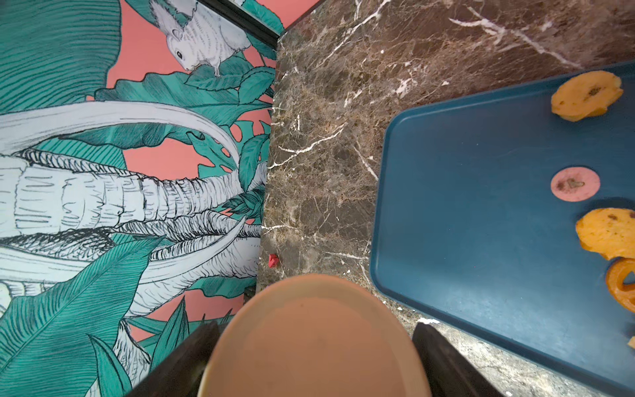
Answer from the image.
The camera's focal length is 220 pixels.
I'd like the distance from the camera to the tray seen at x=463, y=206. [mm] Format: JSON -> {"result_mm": 281}
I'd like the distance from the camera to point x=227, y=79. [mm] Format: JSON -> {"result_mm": 598}
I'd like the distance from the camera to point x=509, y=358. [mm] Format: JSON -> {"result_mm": 245}
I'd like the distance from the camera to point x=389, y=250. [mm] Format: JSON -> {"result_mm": 351}
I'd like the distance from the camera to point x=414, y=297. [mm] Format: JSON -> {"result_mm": 319}
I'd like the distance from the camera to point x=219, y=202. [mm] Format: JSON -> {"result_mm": 596}
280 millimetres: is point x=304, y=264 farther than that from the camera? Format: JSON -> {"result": true}
